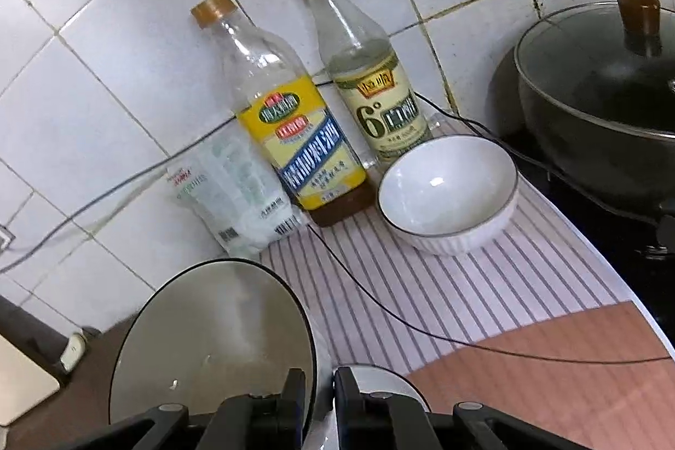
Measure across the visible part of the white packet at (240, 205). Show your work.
Actual span ≈ 13.3 cm
Edges: (199, 144), (268, 245)
Apparent span = √((268 − 199)² + (245 − 144)²) = 122 px
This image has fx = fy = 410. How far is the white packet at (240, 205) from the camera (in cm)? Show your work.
Depth = focal length × actual span / apparent span = 410 × 13.3 / 122 = 44.7 cm
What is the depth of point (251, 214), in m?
0.417
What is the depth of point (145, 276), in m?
0.504
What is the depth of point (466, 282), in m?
0.314
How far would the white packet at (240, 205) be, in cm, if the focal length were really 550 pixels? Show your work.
Depth = focal length × actual span / apparent span = 550 × 13.3 / 122 = 60.0 cm
